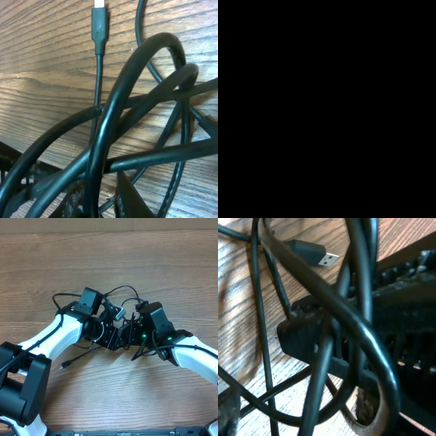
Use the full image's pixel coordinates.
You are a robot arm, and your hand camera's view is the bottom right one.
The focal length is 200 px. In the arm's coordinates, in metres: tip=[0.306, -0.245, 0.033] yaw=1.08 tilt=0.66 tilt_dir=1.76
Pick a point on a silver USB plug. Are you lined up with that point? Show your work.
Silver USB plug: pixel (320, 256)
Going straight down, the gripper lands at: (267, 374)
Error right in the image ≈ 0.035 m
Error up in the image ≈ 0.080 m
Image right, in the arm's axes = (cos(yaw), sin(yaw)) = (cos(1.08), sin(1.08)) = (0.471, 0.882)
Image up, in the arm's axes = (-sin(yaw), cos(yaw)) = (-0.882, 0.471)
Move = error right × image right + error up × image up = 0.035 × (0.471, 0.882) + 0.080 × (-0.882, 0.471) = (-0.054, 0.069) m
Goal = tip + move = (0.306, -0.245) + (-0.054, 0.069) = (0.252, -0.176) m
Distance to move = √((-0.054)² + 0.069²) = 0.088 m
Lined up (within 0.02 m)? 0.088 ≥ 0.02, so no
